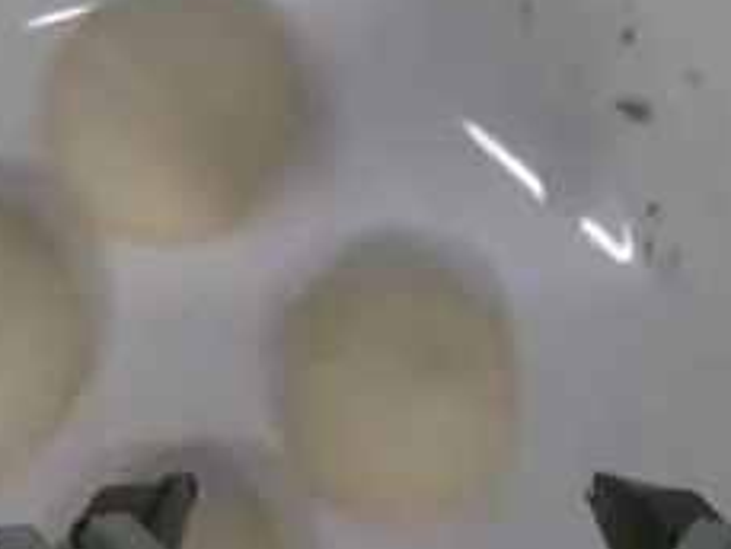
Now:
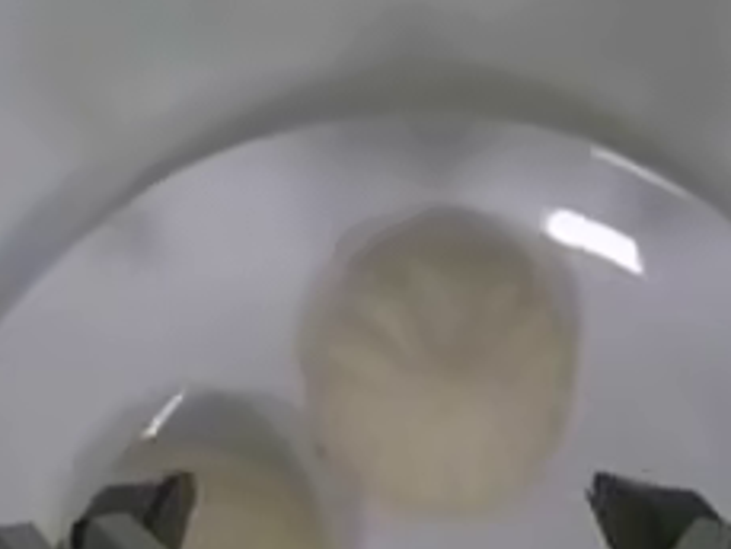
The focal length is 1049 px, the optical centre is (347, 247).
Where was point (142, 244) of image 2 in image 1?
out of view
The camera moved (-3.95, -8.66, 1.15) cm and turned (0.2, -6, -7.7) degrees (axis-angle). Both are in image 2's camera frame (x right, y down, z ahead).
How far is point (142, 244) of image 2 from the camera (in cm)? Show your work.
In image 1: out of view, so can't triangulate
Depth: about 30.6 cm
